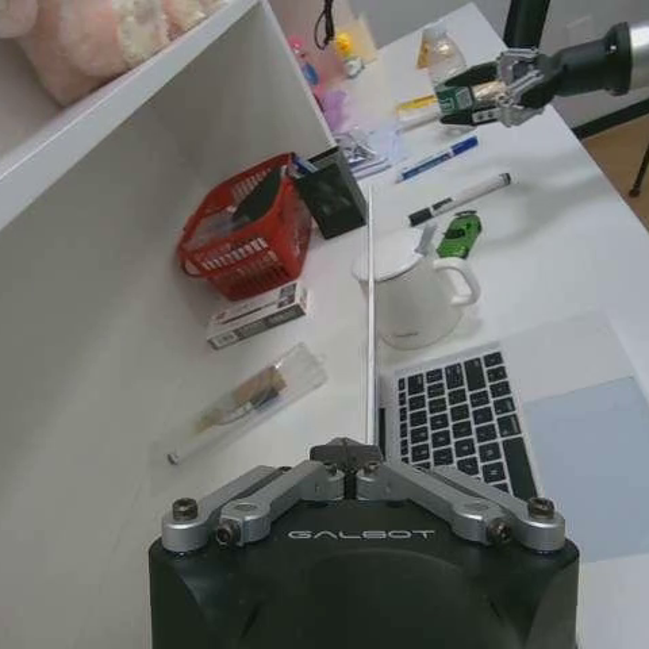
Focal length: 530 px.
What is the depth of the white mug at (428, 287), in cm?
51.0
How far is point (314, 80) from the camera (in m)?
1.53
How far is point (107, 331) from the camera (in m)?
0.63
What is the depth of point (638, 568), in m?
0.31
